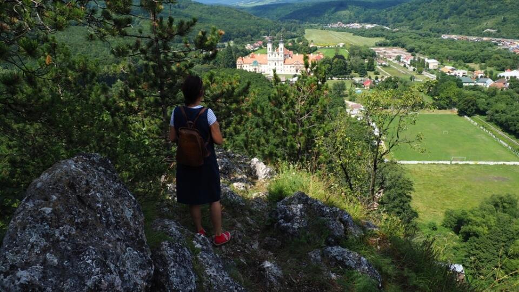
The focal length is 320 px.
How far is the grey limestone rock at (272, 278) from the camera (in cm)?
329.3
